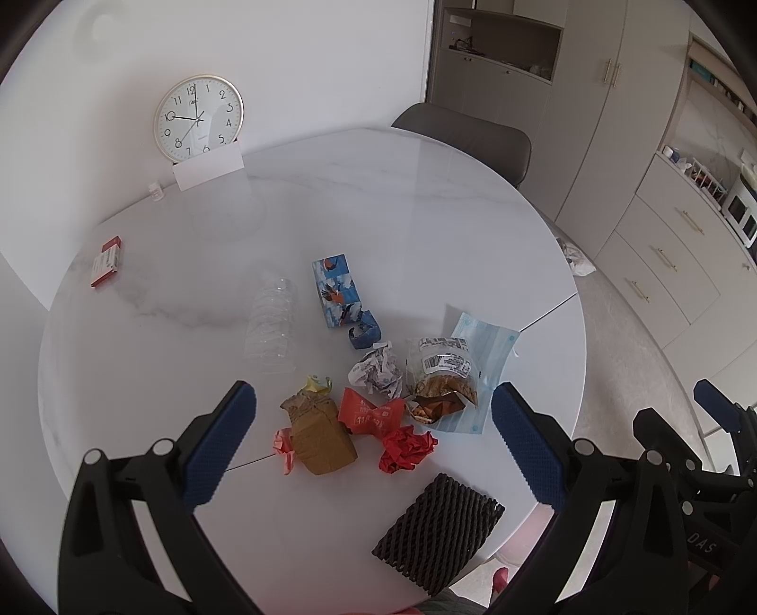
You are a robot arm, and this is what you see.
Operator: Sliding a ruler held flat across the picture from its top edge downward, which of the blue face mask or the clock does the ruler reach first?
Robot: The clock.
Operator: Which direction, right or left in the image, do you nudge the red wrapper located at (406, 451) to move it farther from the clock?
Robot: Right.
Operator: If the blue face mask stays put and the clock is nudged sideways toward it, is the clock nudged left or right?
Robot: Right.
